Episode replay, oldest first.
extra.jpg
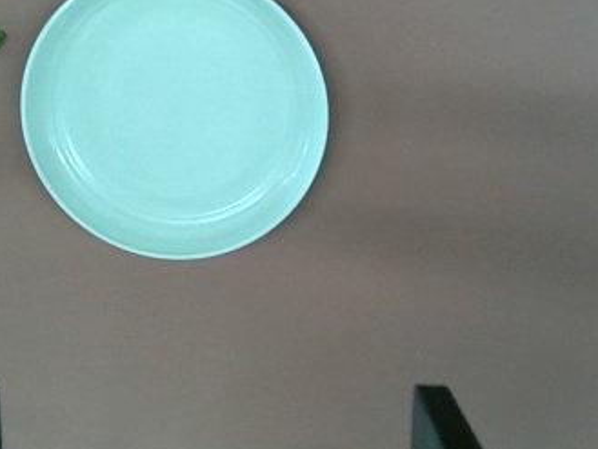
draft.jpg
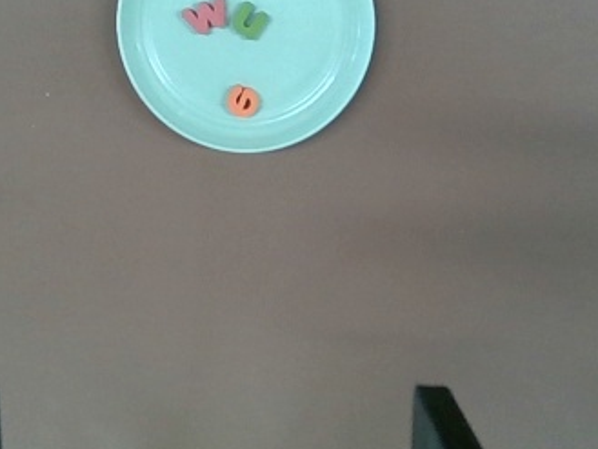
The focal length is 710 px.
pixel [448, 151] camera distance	59.4 centimeters.
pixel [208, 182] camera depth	60.1 centimeters.
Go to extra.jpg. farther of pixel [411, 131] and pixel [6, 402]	Pixel [6, 402].
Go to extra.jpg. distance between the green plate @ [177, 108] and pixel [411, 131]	16.0 centimeters.
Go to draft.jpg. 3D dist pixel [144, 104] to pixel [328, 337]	26.8 centimeters.
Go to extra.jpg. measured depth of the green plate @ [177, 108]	46.3 centimeters.
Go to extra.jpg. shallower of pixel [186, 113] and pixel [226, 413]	Pixel [186, 113].
